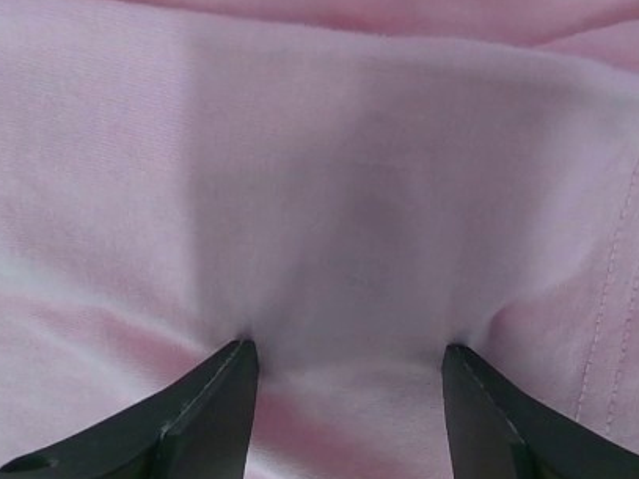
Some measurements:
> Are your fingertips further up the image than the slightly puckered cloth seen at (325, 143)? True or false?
False
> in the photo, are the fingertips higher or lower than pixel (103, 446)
Higher
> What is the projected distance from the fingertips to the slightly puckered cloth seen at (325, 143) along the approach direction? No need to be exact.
1 in
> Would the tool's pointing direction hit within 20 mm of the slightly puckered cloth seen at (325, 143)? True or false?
False
